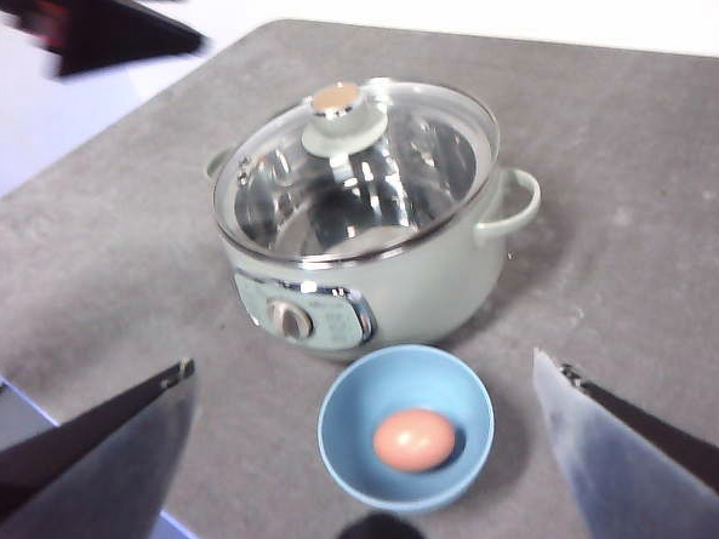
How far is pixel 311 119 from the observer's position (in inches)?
18.54

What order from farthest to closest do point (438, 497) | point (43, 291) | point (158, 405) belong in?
point (43, 291) > point (438, 497) > point (158, 405)

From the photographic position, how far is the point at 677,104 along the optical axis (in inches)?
25.05

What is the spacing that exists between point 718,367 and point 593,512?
377 millimetres

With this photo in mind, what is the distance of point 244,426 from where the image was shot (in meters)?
0.458

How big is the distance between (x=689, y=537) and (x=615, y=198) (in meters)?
0.529

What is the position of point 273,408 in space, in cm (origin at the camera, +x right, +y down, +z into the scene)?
(-7.3, 11.8, 46.5)

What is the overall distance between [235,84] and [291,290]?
621 millimetres

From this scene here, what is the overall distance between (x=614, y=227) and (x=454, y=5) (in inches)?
20.14

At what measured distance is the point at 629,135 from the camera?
2.019ft

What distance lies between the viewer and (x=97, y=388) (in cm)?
51.6

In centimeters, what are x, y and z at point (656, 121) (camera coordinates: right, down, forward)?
(34.1, -17.0, 62.3)

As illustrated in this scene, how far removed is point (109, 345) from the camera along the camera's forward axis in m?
0.551

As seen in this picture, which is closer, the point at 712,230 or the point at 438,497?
the point at 438,497

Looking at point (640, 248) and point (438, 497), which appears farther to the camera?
point (640, 248)

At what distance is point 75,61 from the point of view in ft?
1.061

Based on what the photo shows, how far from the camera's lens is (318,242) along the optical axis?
0.548m

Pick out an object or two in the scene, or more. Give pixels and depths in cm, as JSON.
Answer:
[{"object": "steamer", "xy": [423, 270], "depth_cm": 39.0}, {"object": "plate", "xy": [338, 429], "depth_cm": 39.9}, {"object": "egg", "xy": [414, 439], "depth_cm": 37.9}]
